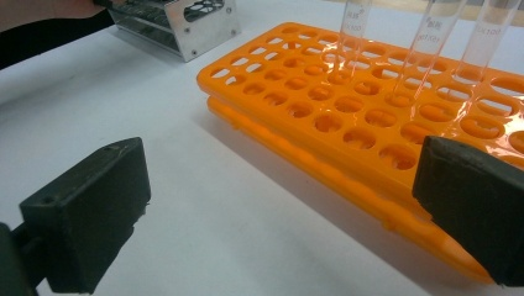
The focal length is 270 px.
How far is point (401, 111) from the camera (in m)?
0.162
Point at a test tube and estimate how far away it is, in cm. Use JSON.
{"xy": [475, 53], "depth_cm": 15.7}
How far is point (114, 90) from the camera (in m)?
0.337
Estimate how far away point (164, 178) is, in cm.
22.1
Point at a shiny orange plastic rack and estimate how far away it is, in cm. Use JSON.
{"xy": [328, 120], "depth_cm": 17.1}
